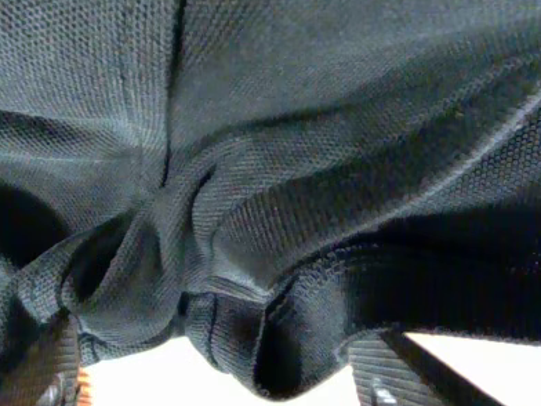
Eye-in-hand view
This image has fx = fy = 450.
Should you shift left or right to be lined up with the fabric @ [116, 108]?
My answer: left.
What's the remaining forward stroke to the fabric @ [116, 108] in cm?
It's 0.9 centimeters.
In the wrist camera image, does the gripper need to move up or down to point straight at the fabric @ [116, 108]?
In the picture, up.
